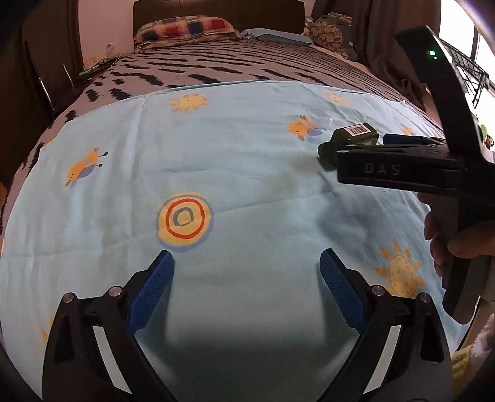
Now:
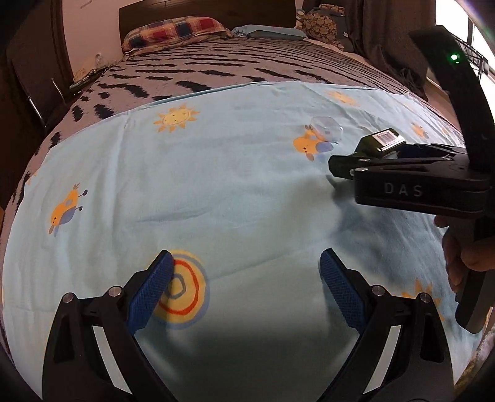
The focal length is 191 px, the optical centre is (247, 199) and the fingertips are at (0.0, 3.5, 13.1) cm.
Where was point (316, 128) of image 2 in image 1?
[309, 118]
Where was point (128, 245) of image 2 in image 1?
[145, 191]
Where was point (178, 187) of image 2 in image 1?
[191, 150]
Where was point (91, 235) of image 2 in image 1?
[108, 186]
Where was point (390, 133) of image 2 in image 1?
[363, 126]
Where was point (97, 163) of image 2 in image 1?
[116, 132]
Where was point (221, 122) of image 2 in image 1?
[228, 108]
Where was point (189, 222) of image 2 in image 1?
[199, 174]
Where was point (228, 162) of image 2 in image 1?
[234, 136]
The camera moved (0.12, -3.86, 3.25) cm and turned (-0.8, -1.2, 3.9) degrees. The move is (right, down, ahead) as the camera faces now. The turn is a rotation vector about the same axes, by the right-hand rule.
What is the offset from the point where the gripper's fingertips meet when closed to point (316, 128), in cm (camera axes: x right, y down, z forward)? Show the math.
Match in image 1: (309, 118)
Lens distortion: too large to triangulate
Depth ≈ 21.1 cm
Right of the camera ≈ 8.4 cm
Down from the camera ≈ -8.7 cm
From the fingertips = (right, down, depth) − fingertips = (8.4, -8.7, 21.1) − (0.0, 3.5, 13.1) = (8.4, -12.2, 8.0) cm
Between the fingers? no
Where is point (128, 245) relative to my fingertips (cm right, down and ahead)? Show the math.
Match in image 1: (145, 191)
Lens distortion: too large to triangulate
Depth ≈ 11.9 cm
Right of the camera ≈ -8.9 cm
Down from the camera ≈ 3.4 cm
From the fingertips = (right, down, depth) − fingertips = (-8.9, 3.4, 11.9) − (0.0, 3.5, 13.1) = (-8.9, -0.1, -1.2) cm
Between the fingers? no
